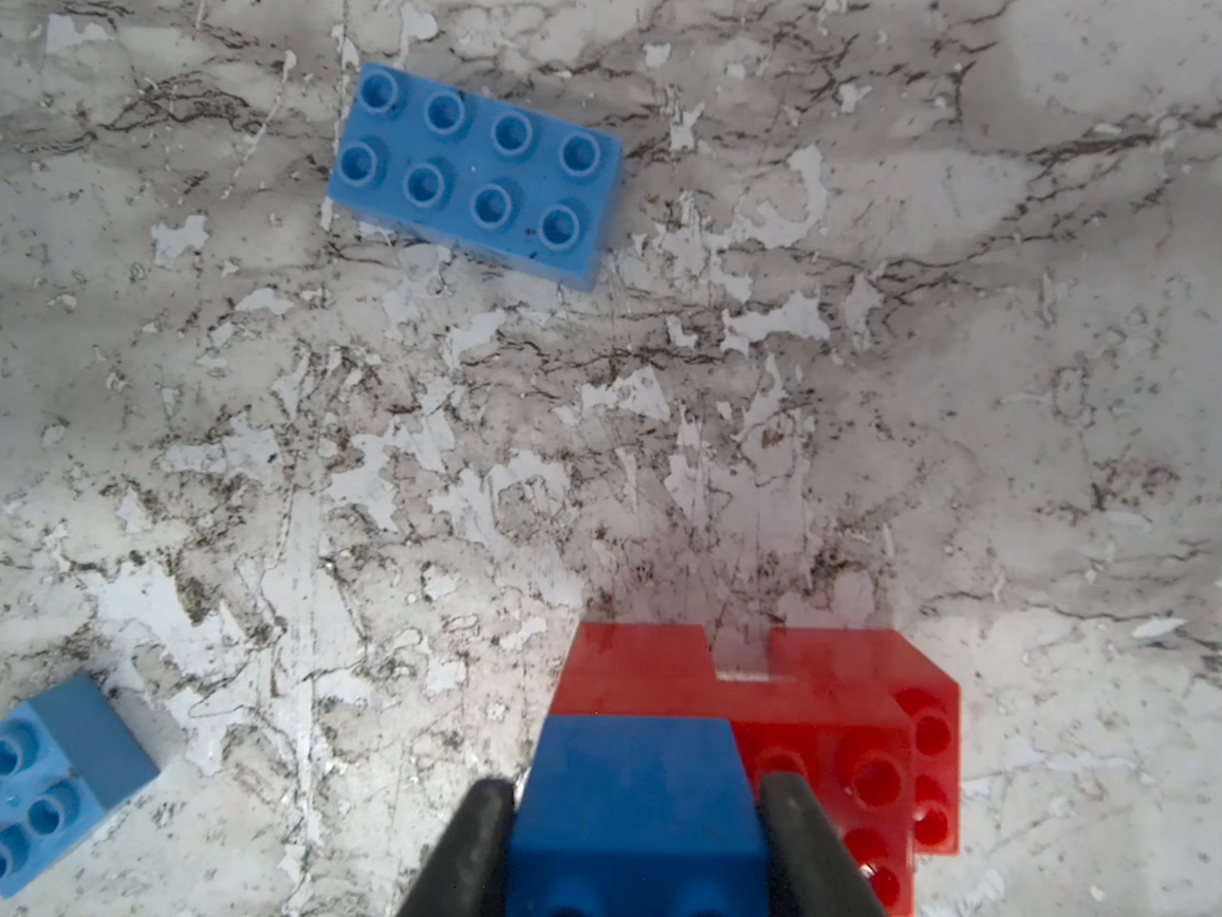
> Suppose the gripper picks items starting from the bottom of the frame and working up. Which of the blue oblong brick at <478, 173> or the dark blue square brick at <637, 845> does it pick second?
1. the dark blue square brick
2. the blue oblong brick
2. the blue oblong brick
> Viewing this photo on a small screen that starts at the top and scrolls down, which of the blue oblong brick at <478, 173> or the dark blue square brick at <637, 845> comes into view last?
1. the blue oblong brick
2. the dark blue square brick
2. the dark blue square brick
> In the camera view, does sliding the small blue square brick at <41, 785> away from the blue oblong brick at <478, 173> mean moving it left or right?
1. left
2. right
1. left
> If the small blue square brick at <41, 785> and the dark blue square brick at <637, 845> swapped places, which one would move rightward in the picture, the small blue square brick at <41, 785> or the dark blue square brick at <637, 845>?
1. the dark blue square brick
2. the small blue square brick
2. the small blue square brick
